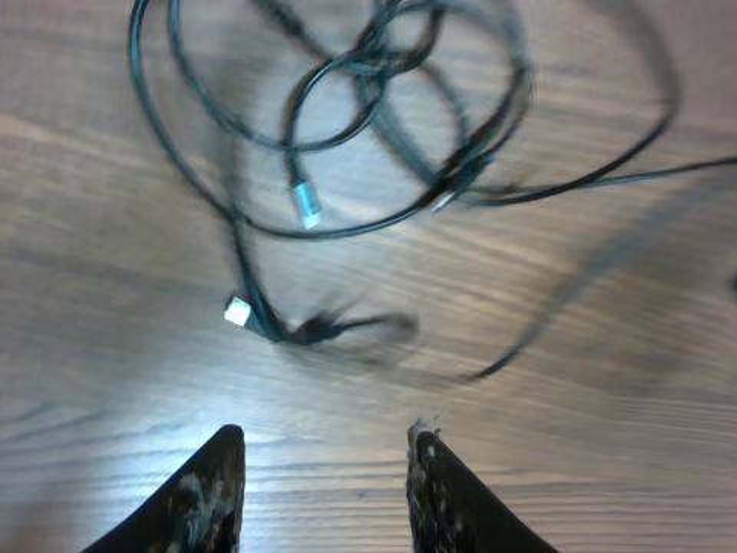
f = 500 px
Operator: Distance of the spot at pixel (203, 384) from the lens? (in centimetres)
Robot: Approx. 31.1 cm.
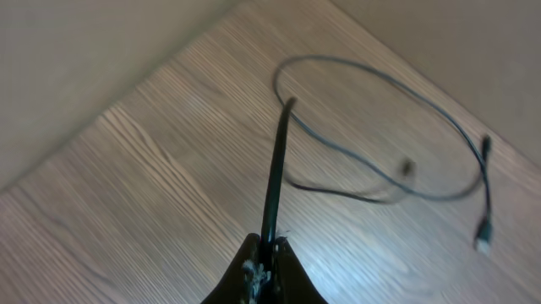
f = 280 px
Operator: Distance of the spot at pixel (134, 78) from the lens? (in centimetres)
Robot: Approx. 41.8 cm.
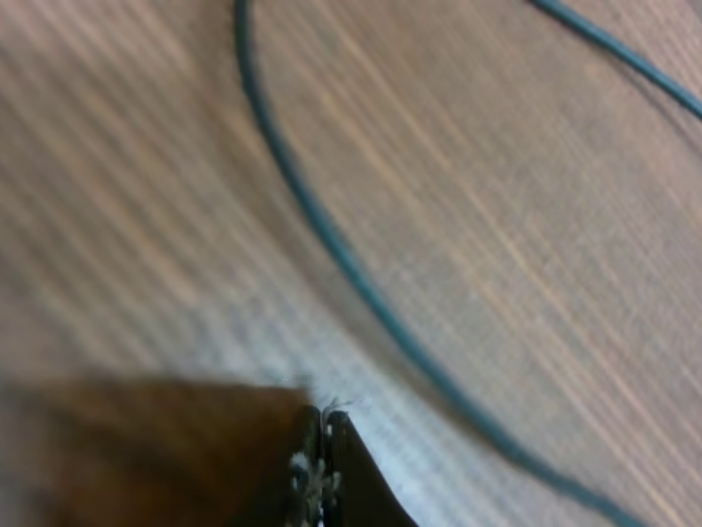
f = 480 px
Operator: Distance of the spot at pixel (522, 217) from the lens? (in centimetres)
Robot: Approx. 14.2 cm.
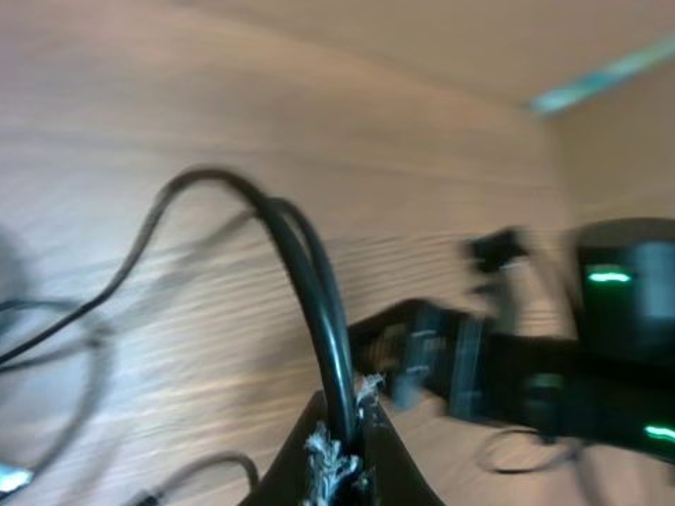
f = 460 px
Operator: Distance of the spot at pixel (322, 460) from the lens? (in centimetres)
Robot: Approx. 6.8 cm.
